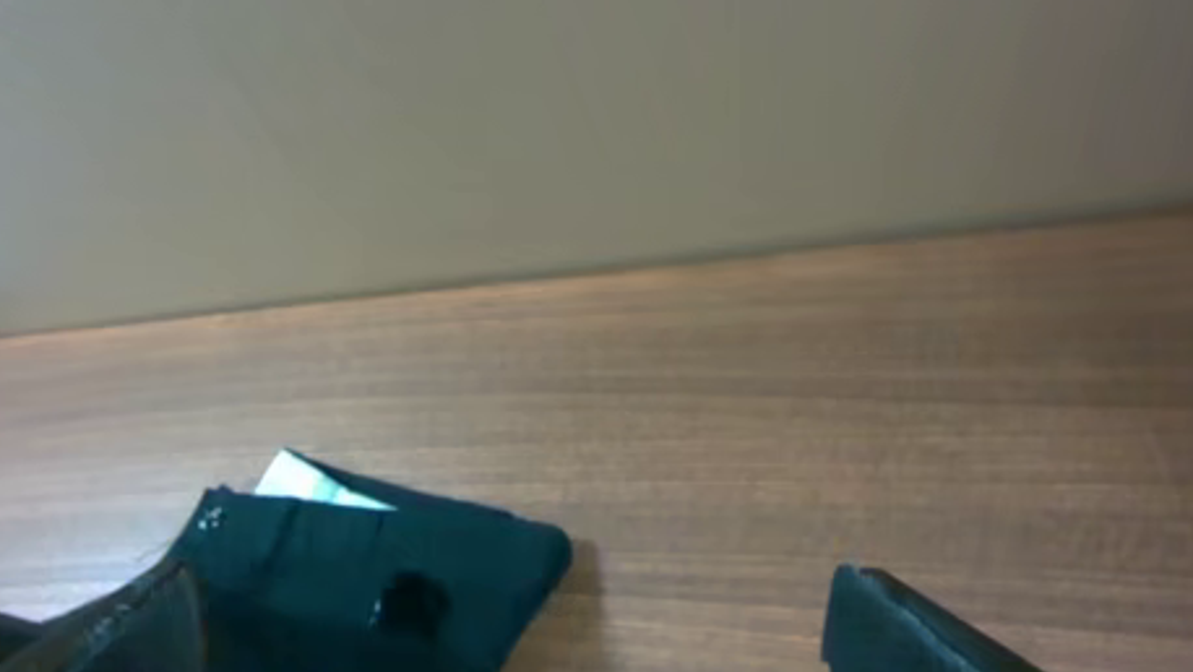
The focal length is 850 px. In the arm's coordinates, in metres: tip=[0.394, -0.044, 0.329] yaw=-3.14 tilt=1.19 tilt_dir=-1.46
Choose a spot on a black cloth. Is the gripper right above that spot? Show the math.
Black cloth: at (371, 605)
Spot straight below the gripper: below the image
Error right in the image ≈ -0.186 m
Error up in the image ≈ 0.149 m
Image right, in the arm's axes = (cos(yaw), sin(yaw)) = (cos(-3.14), sin(-3.14)) = (-1.000, -0.002)
Image up, in the arm's axes = (-sin(yaw), cos(yaw)) = (0.002, -1.000)
Move = error right × image right + error up × image up = -0.186 × (-1.000, -0.002) + 0.149 × (0.002, -1.000) = (0.186, -0.149) m
Goal = tip + move = (0.394, -0.044) + (0.186, -0.149) = (0.580, -0.193) m
Length of the move = √(0.186² + (-0.149)²) = 0.238 m
Lined up (within 0.02 m)? 0.238 ≥ 0.02, so no
